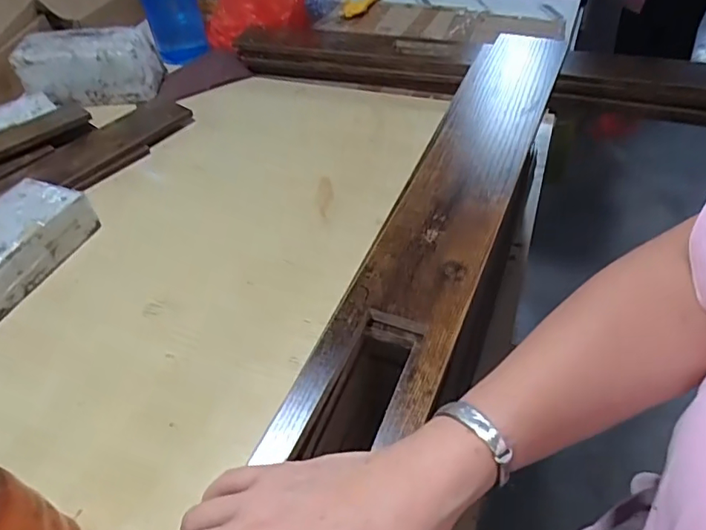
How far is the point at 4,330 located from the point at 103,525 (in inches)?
11.19

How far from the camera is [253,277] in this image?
66.0 cm

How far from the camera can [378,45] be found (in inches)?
37.61

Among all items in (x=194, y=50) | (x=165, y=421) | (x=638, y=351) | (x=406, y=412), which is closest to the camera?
(x=638, y=351)

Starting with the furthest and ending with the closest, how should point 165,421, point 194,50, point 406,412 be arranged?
point 194,50 → point 165,421 → point 406,412

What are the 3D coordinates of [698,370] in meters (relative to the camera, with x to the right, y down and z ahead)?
(0.194, 0.059, 0.295)

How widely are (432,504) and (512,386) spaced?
3.15 inches

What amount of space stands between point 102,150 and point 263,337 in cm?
47.5

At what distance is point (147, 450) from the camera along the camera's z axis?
0.52 m

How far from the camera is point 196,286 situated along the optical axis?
0.66 m

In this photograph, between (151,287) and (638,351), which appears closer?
(638,351)

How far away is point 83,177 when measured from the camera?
2.750ft

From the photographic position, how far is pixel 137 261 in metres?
0.69

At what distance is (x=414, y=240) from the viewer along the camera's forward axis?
1.391 ft

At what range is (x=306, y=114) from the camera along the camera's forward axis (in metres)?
0.92

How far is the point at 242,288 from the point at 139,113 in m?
0.45

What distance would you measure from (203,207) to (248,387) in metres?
0.33

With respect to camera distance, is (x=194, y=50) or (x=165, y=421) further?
(x=194, y=50)

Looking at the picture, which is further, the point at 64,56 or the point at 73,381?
the point at 64,56

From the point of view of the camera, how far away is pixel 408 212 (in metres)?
0.45

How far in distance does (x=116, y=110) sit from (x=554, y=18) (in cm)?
92.5

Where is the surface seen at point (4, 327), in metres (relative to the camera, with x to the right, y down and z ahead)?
(-0.402, 0.072, 0.634)

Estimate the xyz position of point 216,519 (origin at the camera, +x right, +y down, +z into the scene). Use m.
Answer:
(-0.068, 0.128, 0.272)
